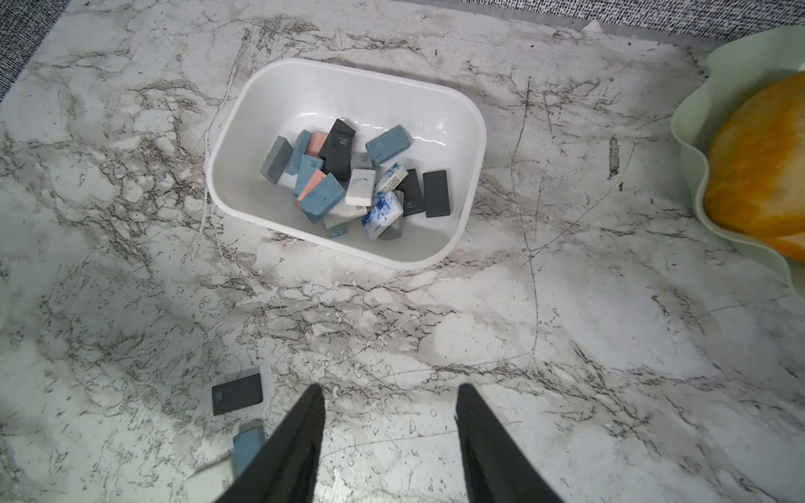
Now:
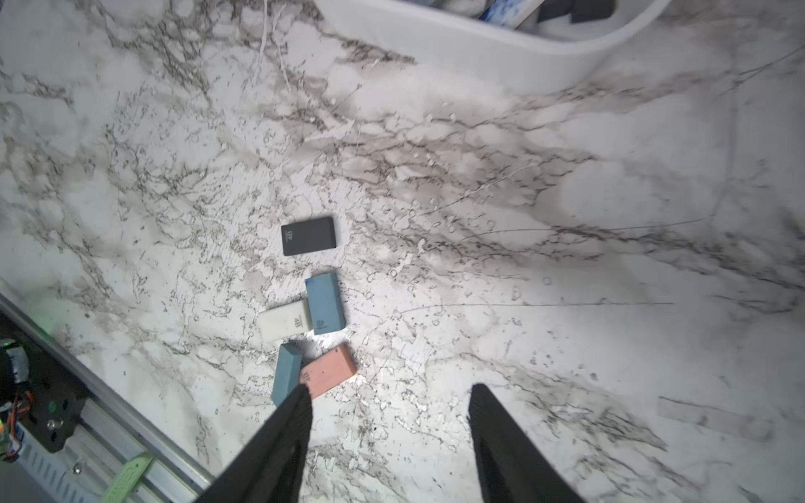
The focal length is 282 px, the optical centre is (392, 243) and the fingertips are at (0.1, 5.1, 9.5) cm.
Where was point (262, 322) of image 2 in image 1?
[189, 487]
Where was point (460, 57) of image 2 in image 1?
[349, 251]
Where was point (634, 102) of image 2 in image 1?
[474, 270]
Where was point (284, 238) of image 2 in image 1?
[214, 398]
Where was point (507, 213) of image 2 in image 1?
[399, 358]
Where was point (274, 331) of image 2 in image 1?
[201, 496]
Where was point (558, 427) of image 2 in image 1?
out of view
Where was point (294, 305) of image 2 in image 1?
[222, 465]
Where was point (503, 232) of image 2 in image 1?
[398, 375]
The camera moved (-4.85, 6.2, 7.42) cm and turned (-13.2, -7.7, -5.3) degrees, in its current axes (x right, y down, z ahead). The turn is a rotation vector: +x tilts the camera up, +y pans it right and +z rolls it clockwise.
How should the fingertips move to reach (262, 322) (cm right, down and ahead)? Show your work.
Match in image 1: (189, 487)
Lens distortion: small, but non-square pixels can throw off triangulation
Depth by eye ≈ 24.4 cm
Right of the camera ≈ -11.2 cm
Down from the camera ≈ 6.4 cm
Offset = (right, down, depth) − fingertips = (-11.2, 6.4, 24.4) − (0.1, 5.1, 9.5) = (-11.3, 1.3, 14.9) cm
Between the fingers? no
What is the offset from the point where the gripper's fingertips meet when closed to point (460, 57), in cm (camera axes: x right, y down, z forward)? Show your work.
Match in image 1: (349, 251)
Lens distortion: small, but non-square pixels can throw off triangulation
Depth by eye ≈ 19.4 cm
Right of the camera ≈ 4.7 cm
Down from the camera ≈ -12.0 cm
Offset = (right, down, depth) − fingertips = (4.7, -12.0, 19.4) − (0.1, 5.1, 9.5) = (4.6, -17.1, 9.9) cm
Between the fingers? no
